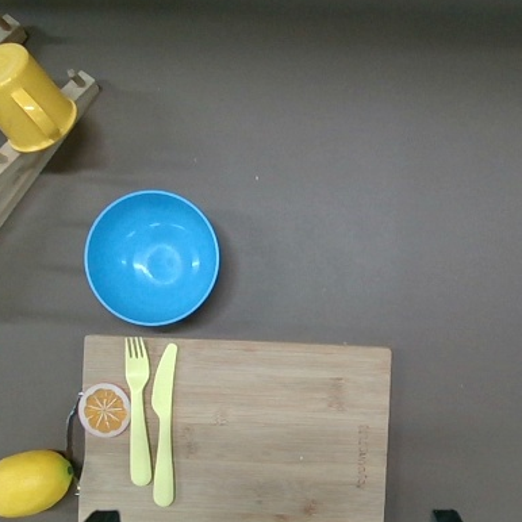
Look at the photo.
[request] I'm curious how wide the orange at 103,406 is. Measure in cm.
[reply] Side to side, the width of the orange at 103,406 is about 5cm.
